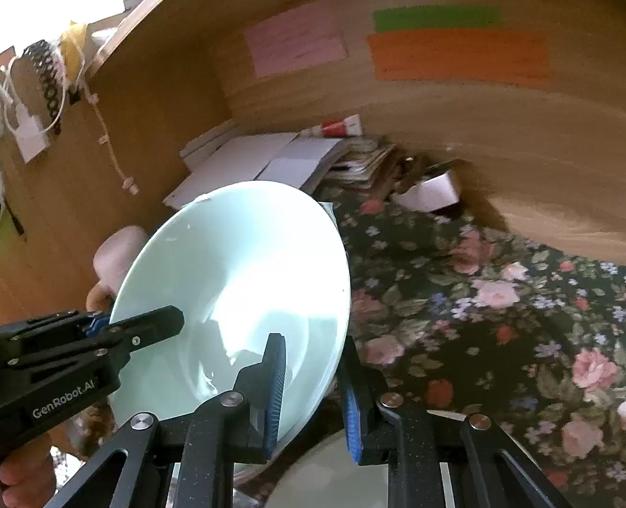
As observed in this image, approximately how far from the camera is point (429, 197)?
0.293m

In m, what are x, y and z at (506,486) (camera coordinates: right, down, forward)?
(0.048, 0.055, 0.041)

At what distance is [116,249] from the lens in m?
0.275

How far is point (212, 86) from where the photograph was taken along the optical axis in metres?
0.404

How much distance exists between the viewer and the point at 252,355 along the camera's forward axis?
145mm

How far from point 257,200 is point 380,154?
21.9cm

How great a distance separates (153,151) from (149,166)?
22 millimetres

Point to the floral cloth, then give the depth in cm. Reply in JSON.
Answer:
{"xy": [505, 301], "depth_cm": 25.7}

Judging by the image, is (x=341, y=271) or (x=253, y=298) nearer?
(x=341, y=271)

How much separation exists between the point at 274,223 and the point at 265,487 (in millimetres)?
200

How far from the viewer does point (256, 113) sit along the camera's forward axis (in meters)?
0.427

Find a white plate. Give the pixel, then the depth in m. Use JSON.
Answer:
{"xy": [329, 504], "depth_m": 0.154}

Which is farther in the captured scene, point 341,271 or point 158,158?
point 158,158

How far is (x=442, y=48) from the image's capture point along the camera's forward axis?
0.236 meters

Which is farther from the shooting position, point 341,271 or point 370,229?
point 370,229

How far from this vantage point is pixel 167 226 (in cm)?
16.6

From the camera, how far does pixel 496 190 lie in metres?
0.309

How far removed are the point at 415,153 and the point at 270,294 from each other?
286 mm

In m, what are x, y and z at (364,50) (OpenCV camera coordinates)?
(0.062, -0.245, 0.284)
